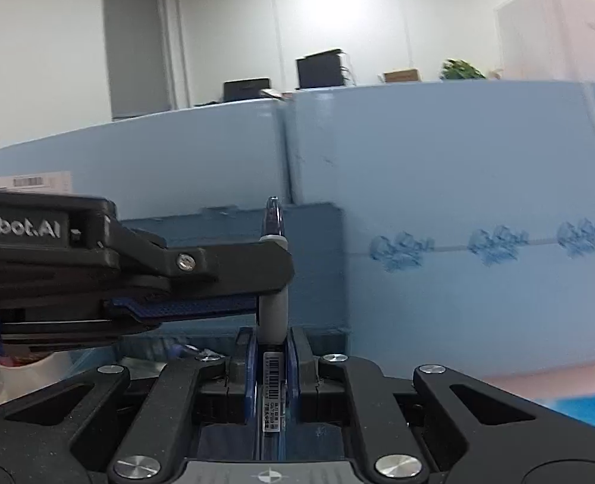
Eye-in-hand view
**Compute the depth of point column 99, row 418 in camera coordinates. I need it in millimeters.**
69mm

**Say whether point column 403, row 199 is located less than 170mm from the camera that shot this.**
Nope

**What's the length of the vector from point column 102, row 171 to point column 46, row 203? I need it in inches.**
13.3in

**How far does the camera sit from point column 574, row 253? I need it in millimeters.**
351mm

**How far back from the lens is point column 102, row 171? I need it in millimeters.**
401mm

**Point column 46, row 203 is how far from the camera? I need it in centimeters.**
9.4cm

